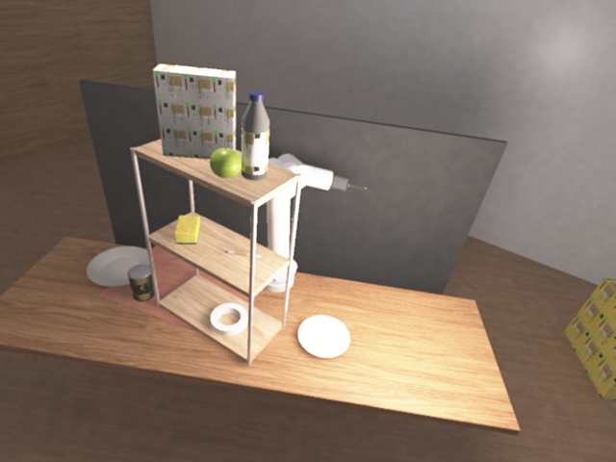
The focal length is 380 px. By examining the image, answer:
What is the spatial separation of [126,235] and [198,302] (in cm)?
82.4

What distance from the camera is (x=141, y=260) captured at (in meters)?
1.434

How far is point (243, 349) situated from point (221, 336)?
0.086 meters

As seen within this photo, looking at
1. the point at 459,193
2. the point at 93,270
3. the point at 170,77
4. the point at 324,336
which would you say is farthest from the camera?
the point at 459,193

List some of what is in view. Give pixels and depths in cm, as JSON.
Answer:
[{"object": "plate", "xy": [323, 336], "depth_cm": 124.2}, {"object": "can", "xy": [141, 282], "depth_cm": 122.8}, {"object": "box", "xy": [195, 110], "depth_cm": 87.8}]

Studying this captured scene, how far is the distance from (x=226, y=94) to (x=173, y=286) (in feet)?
2.505

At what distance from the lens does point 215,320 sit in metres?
1.201

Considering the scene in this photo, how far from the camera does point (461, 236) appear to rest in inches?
65.78

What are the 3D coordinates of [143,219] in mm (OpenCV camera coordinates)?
(-460, -31, 1069)

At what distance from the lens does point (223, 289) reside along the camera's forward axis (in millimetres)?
1370

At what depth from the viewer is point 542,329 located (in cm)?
246.7

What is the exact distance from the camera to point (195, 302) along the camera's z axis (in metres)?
1.282

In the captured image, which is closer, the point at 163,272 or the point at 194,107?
the point at 194,107

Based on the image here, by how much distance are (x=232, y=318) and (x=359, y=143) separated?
80.4cm

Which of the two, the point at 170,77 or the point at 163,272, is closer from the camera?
the point at 170,77

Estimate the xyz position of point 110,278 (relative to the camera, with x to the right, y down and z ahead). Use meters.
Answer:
(-0.698, 0.168, 1.346)

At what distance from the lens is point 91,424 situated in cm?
168.7

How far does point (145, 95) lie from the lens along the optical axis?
4.821ft
